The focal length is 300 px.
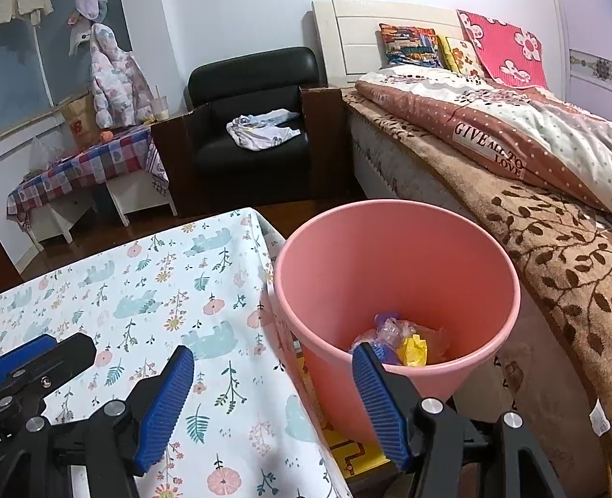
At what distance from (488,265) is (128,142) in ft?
5.075

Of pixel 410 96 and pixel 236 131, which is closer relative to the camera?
pixel 410 96

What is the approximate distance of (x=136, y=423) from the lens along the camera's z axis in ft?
0.205

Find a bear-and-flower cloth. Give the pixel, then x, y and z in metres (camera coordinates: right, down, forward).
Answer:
(163, 294), at (-0.158, 0.049, 0.299)

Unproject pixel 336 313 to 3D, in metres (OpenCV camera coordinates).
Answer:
(0.040, 0.083, 0.377)

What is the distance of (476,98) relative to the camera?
535 millimetres

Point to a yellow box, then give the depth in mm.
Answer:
(355,448), 316 mm

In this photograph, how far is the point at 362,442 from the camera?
318 mm

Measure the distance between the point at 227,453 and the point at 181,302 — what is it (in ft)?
0.562

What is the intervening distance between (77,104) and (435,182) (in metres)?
1.964

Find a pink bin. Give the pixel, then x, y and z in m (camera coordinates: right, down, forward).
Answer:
(326,279), at (0.023, 0.035, 0.337)

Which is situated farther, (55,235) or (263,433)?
(55,235)

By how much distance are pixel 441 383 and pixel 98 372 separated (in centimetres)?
29.7

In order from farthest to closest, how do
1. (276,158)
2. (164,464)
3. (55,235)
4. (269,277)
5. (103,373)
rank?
(55,235) > (276,158) > (269,277) > (103,373) > (164,464)

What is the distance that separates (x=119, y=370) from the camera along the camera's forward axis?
0.716 feet

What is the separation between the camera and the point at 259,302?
26.4 cm

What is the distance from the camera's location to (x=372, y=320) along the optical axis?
40.4cm

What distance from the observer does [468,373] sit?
0.176 metres

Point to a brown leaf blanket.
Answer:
(566, 274)

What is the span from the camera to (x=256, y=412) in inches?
7.17

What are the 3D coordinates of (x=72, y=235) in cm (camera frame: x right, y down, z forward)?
(-164.1, -13.5, 161.9)
